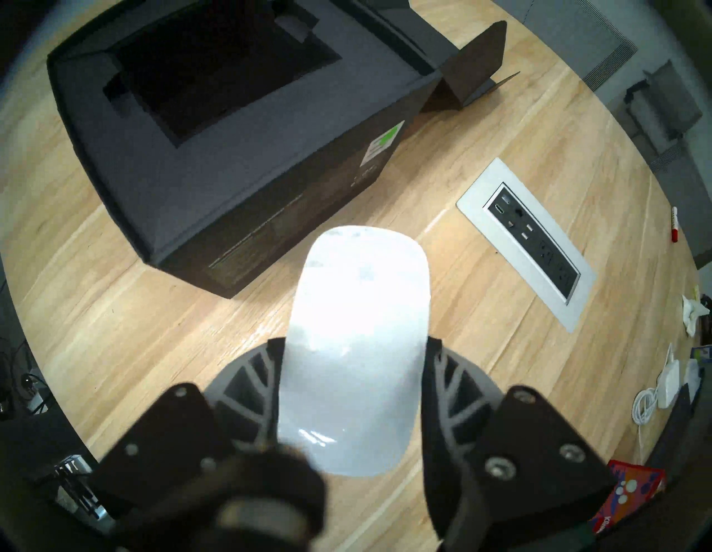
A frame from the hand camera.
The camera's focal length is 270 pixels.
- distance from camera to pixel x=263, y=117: 14.2 centimetres
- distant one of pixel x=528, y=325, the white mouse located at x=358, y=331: pixel x=528, y=325
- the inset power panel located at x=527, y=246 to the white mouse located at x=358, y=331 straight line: 34.4 centimetres
